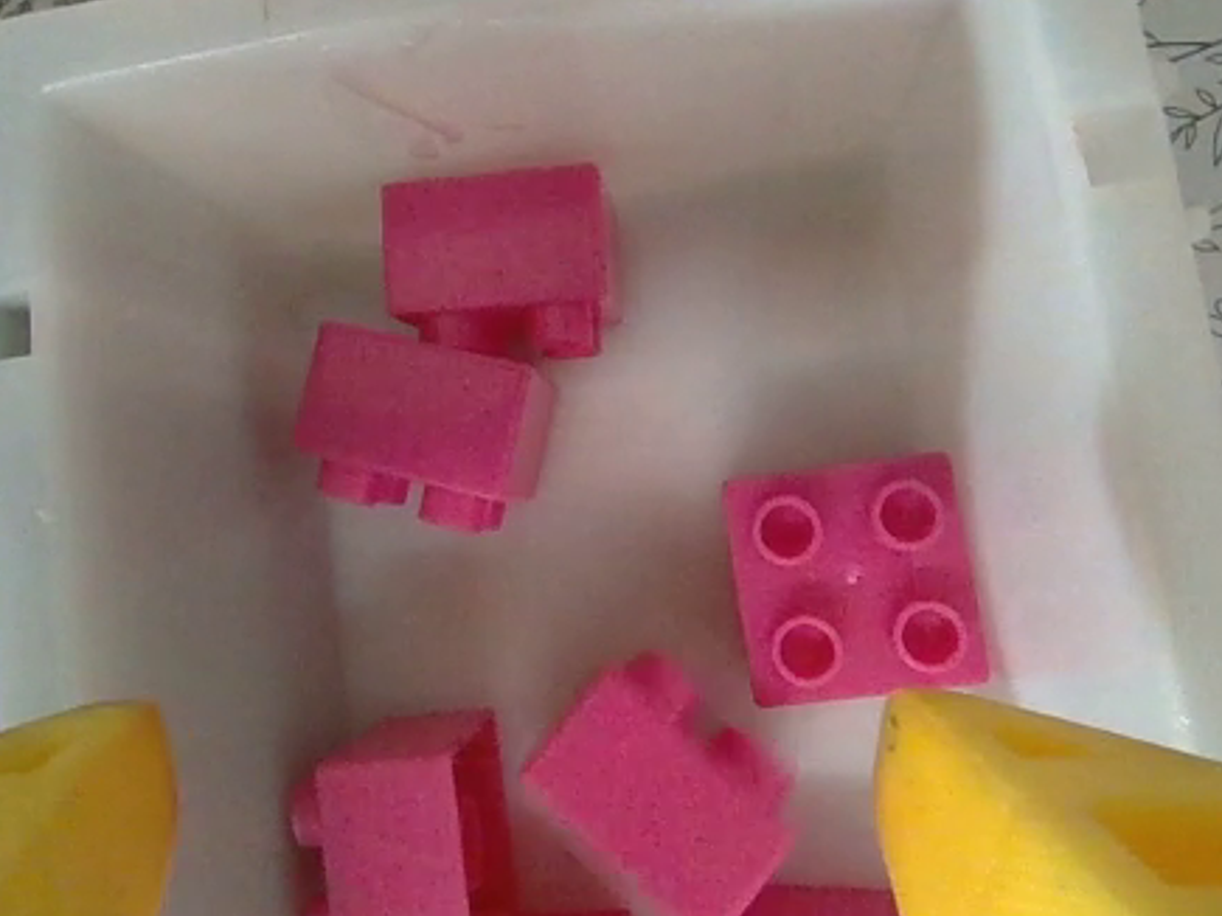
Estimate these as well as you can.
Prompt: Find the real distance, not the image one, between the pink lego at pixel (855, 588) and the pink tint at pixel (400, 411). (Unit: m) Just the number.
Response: 0.067

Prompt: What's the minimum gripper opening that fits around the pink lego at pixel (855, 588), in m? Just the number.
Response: 0.031

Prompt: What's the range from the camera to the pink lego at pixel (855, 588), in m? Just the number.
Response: 0.150

